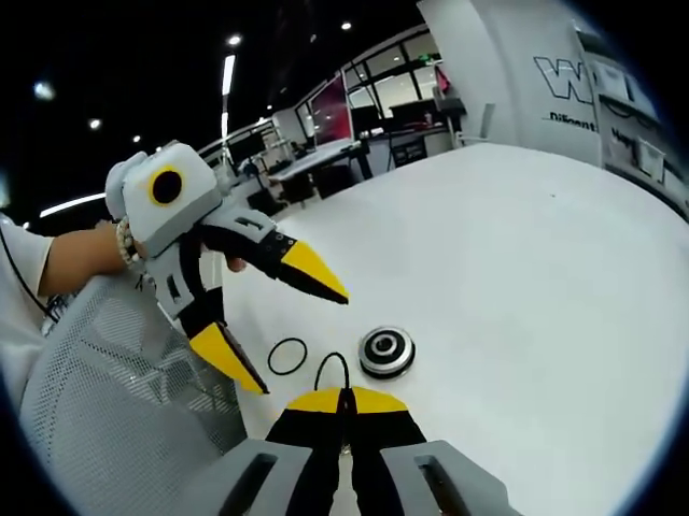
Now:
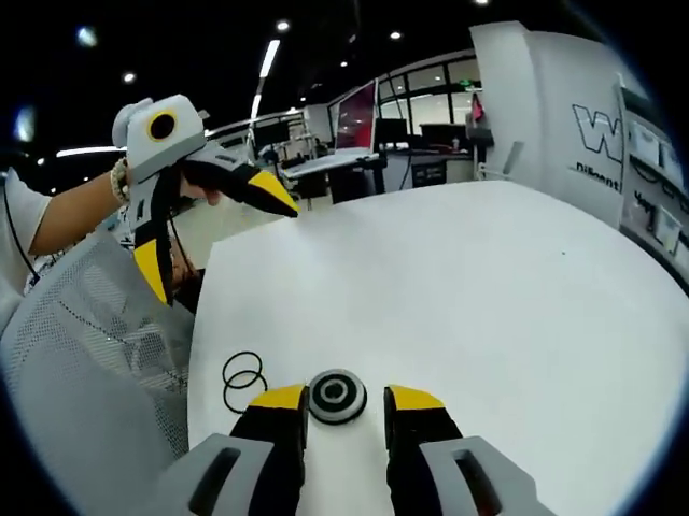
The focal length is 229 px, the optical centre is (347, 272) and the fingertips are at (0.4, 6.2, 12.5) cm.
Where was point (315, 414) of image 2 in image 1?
[368, 369]
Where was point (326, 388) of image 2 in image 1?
[377, 343]
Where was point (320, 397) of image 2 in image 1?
[371, 351]
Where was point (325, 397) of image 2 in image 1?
[377, 350]
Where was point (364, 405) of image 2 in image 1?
[413, 356]
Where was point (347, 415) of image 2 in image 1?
[398, 366]
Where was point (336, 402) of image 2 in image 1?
[387, 354]
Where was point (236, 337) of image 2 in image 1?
[273, 329]
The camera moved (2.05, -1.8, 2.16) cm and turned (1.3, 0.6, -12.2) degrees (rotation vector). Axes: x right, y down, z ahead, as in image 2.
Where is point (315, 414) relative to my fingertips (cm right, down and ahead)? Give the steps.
Match in image 1: (368, 369)
Lens distortion: too large to triangulate
Depth ≈ 13.4 cm
Right of the camera ≈ -2.2 cm
Down from the camera ≈ 9.7 cm
Offset = (right, down, depth) - fingertips = (-2.2, 9.7, 13.4) - (0.4, 6.2, 12.5) = (-2.6, 3.5, 0.9) cm
Would the fingertips close on that exact spot? no
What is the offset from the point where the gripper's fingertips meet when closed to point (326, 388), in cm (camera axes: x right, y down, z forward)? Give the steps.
Match in image 1: (377, 343)
Lens distortion: too large to triangulate
Depth ≈ 14.3 cm
Right of the camera ≈ -1.5 cm
Down from the camera ≈ 8.0 cm
Offset = (right, down, depth) - fingertips = (-1.5, 8.0, 14.3) - (0.4, 6.2, 12.5) = (-1.9, 1.8, 1.8) cm
Would the fingertips close on that exact spot? no
